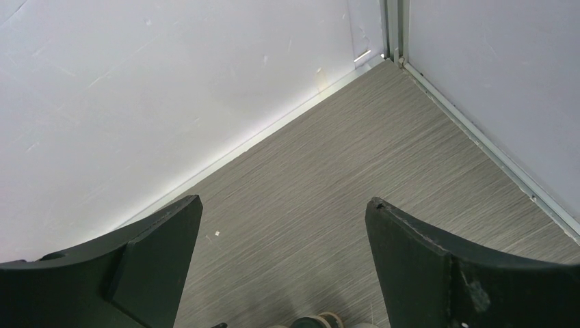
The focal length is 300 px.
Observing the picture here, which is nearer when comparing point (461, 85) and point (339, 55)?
point (461, 85)

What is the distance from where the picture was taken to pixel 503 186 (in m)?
0.36

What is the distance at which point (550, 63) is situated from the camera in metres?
0.27

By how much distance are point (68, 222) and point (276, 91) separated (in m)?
0.42

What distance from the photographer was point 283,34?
404mm

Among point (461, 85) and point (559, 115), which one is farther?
point (461, 85)

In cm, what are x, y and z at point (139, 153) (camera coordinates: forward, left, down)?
(45.7, 22.8, -2.2)

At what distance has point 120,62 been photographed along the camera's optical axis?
338 mm

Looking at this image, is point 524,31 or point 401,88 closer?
point 524,31

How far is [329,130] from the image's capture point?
478 mm

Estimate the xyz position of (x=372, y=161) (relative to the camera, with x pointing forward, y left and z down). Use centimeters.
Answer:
(43.5, -12.6, -0.9)

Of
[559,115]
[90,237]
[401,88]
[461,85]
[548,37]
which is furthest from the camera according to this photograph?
[90,237]

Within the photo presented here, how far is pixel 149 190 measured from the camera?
53.7cm

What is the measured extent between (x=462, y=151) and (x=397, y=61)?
7.52 inches

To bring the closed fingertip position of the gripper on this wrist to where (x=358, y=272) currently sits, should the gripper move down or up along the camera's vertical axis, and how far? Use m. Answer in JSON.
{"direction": "down", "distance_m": 0.120}

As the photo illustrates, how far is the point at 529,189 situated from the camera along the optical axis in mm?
356

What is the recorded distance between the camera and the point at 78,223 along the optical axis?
0.52 m

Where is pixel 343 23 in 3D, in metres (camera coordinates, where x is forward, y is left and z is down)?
(0.432, -0.083, -0.212)

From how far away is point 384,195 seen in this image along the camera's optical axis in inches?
16.19

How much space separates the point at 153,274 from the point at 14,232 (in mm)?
549

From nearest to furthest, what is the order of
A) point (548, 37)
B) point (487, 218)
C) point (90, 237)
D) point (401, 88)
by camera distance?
1. point (548, 37)
2. point (487, 218)
3. point (401, 88)
4. point (90, 237)

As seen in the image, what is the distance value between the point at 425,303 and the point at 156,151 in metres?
0.46

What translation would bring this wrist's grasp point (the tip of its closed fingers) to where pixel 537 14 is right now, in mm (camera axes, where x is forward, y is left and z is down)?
(108, -224, -153)

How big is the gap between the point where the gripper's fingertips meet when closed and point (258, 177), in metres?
0.34

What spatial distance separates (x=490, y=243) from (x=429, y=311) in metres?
0.34

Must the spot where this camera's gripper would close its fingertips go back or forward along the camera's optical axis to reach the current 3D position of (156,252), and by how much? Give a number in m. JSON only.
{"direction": "back", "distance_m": 0.048}

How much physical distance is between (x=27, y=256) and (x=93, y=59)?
0.43 m
